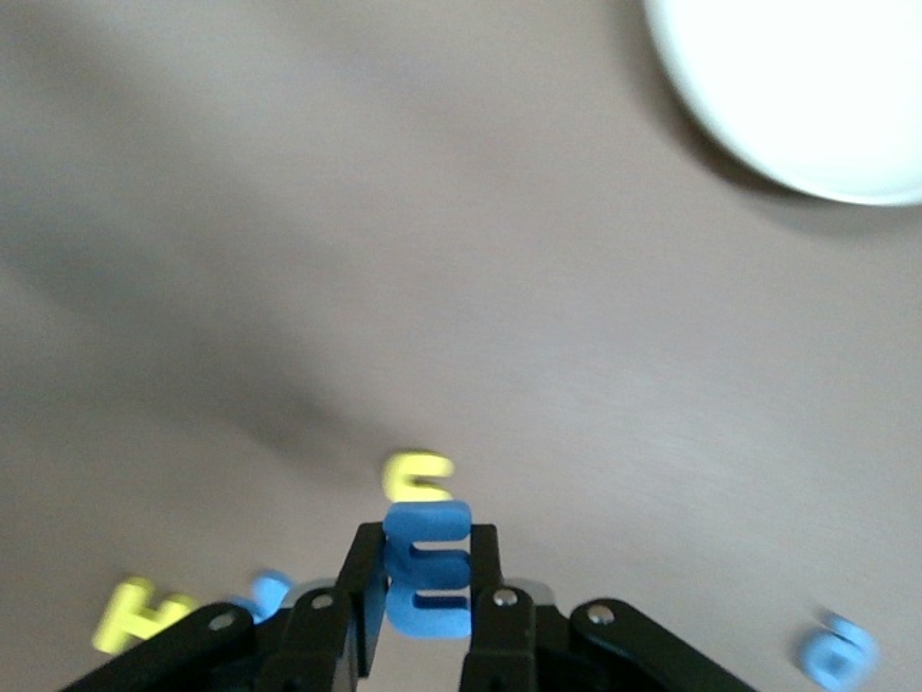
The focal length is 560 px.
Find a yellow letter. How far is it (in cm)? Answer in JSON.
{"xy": [405, 467], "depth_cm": 24.5}
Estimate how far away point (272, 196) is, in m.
0.244
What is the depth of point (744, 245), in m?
0.262
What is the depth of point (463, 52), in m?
0.249
